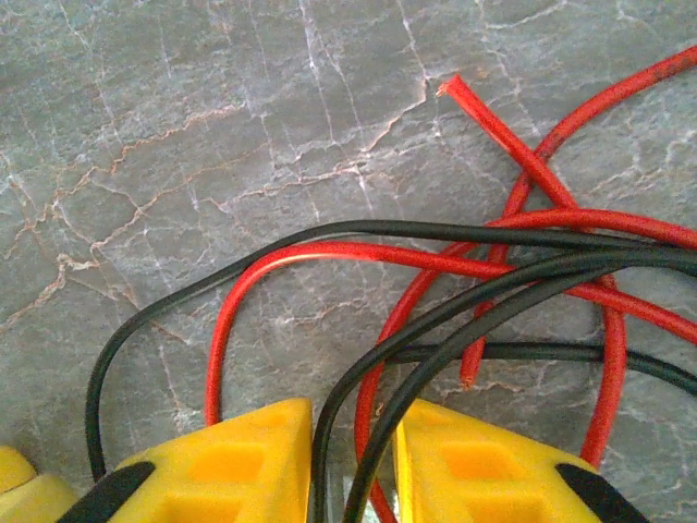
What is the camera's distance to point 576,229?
79 millimetres

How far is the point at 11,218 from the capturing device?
0.121 metres

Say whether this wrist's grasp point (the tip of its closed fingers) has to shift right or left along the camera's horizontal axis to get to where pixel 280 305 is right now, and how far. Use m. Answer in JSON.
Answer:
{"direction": "left", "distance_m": 0.017}

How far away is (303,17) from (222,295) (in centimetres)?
6.7

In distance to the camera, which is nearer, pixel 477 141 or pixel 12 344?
pixel 477 141

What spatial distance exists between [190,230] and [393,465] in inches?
2.89

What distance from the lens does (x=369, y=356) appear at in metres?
0.084

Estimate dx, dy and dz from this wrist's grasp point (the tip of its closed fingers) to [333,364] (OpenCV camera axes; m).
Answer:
(-0.005, -0.011, 0.004)

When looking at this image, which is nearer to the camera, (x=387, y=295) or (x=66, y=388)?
(x=387, y=295)

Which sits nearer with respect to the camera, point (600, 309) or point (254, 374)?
point (600, 309)

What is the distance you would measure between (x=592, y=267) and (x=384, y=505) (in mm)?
66

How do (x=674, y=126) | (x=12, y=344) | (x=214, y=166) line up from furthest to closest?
(x=12, y=344) → (x=214, y=166) → (x=674, y=126)

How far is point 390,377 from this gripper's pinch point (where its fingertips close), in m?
0.012

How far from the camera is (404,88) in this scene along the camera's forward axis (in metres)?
0.089

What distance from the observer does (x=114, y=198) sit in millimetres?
110

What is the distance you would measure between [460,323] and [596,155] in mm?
42

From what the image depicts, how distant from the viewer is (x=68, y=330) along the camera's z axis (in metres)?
0.118

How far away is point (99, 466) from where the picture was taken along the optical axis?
0.111m

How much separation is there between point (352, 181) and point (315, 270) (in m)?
0.022

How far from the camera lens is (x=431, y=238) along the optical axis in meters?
0.085

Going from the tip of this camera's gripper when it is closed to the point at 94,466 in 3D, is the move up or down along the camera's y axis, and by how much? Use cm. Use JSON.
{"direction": "down", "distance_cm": 2.0}

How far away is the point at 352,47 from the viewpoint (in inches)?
3.60

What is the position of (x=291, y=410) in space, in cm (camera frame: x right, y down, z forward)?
(-1.2, 3.0, 8.3)

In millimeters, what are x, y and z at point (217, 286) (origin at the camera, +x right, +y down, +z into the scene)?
(-33, 7, 104)

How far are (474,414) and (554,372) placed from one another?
1.9cm

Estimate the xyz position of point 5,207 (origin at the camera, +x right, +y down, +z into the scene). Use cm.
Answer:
(-9.9, -1.4, 12.1)

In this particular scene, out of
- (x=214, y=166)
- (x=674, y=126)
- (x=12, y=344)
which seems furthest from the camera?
(x=12, y=344)
